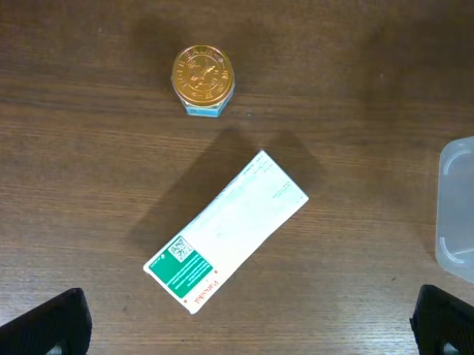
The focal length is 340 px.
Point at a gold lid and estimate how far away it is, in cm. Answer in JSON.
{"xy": [202, 72], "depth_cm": 21.7}
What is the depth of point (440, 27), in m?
0.29
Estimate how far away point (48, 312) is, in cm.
7.8
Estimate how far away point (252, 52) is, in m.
0.27
